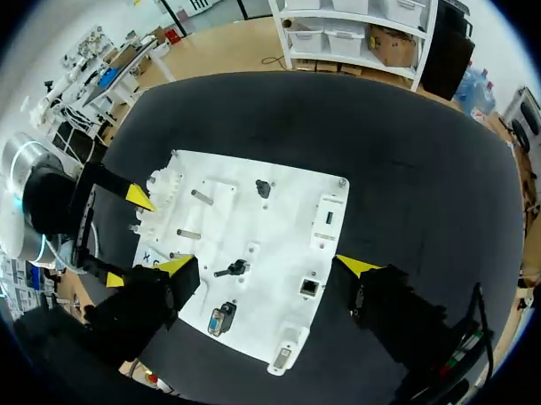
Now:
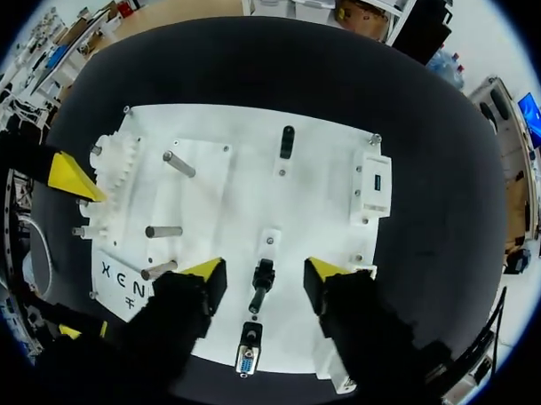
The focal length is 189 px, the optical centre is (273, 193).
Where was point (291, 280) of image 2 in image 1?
[262, 280]
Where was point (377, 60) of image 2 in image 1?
[369, 105]
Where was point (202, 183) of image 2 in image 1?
[216, 209]
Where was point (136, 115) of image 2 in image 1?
[179, 157]
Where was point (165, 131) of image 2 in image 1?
[198, 172]
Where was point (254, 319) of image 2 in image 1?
[233, 301]
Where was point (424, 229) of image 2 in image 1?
[388, 260]
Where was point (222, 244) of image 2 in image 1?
[223, 248]
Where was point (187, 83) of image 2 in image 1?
[215, 135]
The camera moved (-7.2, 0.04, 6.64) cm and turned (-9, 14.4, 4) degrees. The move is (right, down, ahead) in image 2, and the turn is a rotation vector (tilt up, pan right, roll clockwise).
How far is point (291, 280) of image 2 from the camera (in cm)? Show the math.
In image 1: (262, 280)
Lens distortion: too large to triangulate
Depth ≈ 13.8 cm
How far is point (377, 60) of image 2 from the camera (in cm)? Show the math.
In image 1: (369, 105)
Lens distortion: too large to triangulate
Depth ≈ 18.9 cm
